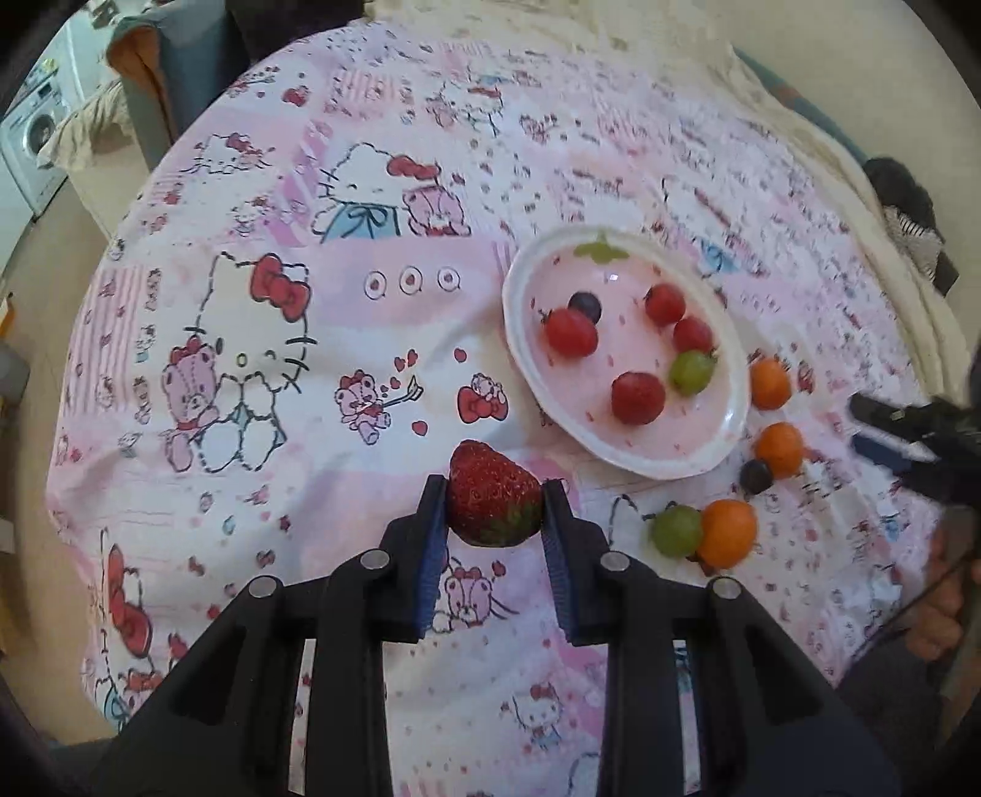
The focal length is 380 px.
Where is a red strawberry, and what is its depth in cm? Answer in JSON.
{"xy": [492, 495], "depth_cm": 10.6}
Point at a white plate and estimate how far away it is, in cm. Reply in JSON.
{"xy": [519, 344], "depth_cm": 20.9}
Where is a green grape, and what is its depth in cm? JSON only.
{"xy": [691, 371], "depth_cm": 23.7}
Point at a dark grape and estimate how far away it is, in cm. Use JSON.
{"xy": [584, 304], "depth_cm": 24.2}
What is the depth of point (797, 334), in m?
0.28
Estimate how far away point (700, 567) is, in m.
0.19
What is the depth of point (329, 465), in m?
0.16
